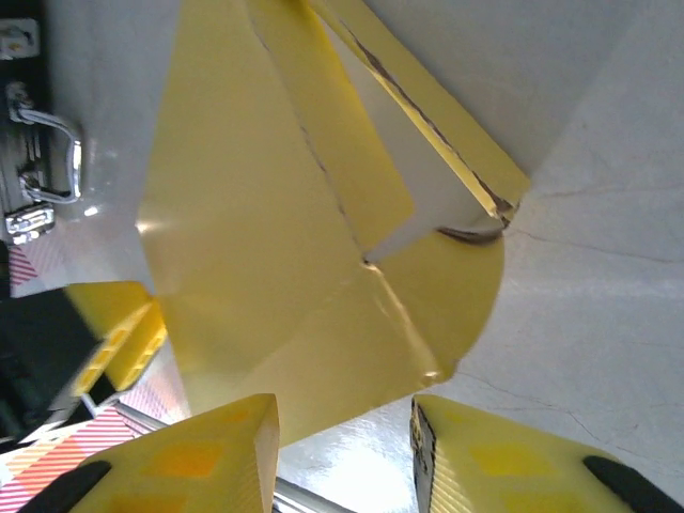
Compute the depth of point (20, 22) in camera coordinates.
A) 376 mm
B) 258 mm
B) 258 mm
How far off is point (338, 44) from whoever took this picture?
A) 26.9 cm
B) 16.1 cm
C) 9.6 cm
B) 16.1 cm
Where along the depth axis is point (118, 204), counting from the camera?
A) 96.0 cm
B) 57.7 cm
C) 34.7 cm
C) 34.7 cm
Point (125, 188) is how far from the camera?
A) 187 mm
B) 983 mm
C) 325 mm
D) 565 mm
C) 325 mm
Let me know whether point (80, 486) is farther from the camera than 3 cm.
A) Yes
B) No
A) Yes
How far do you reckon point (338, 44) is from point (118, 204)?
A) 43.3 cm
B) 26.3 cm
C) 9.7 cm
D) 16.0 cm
B) 26.3 cm
